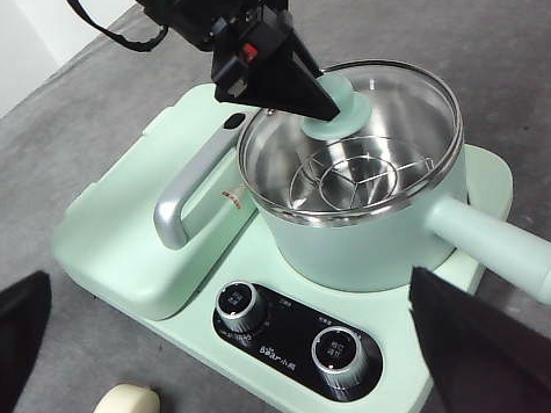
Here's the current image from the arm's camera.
Q1. how much further does the gripper need to advance to be level with the steamer @ (360, 222)
A rough figure will do.
A1. About 184 millimeters

Q2. Sideways move to line up with the steamer @ (360, 222), please. A rough figure will do.
A2. Right 80 millimeters

